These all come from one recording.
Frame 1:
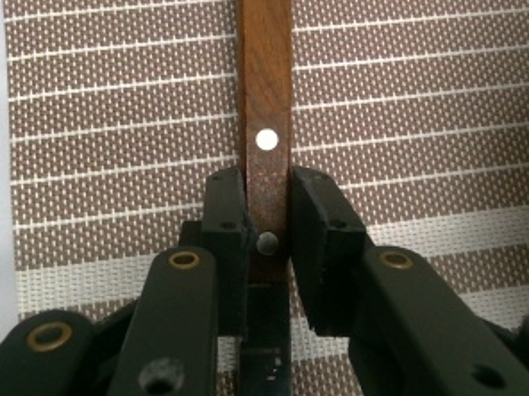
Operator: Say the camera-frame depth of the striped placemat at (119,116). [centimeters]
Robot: 11.1 centimetres
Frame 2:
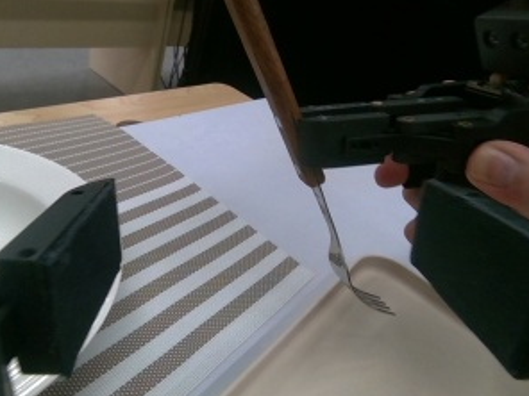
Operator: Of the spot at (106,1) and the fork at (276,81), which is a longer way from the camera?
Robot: The spot at (106,1)
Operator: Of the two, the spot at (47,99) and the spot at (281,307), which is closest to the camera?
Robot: The spot at (281,307)
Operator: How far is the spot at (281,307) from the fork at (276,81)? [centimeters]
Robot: 16.9 centimetres
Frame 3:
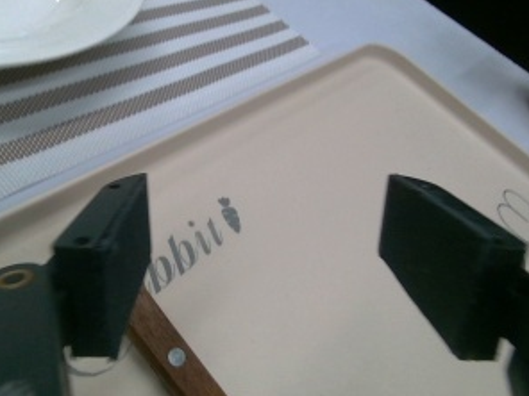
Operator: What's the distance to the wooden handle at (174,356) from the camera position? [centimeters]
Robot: 13.4 centimetres
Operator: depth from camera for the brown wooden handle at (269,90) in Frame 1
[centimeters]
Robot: 9.5 centimetres
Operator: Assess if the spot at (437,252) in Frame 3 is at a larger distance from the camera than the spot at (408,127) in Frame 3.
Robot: No
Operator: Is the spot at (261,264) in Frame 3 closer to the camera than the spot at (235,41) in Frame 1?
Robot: No
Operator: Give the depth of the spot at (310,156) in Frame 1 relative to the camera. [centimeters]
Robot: 11.7 centimetres
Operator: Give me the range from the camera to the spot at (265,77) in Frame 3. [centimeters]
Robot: 27.8 centimetres
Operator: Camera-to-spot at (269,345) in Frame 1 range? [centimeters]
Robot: 9.0 centimetres
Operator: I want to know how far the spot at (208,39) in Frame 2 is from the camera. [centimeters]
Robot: 149.7 centimetres
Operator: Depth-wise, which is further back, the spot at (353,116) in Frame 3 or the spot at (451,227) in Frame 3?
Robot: The spot at (353,116) in Frame 3
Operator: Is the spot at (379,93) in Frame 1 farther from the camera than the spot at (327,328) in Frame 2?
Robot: No
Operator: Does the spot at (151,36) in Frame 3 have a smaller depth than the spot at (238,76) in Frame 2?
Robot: Yes
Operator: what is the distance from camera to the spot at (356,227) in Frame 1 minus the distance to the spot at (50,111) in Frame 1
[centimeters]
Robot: -3.2 centimetres
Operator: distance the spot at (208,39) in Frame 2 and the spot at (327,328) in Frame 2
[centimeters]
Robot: 143.9 centimetres
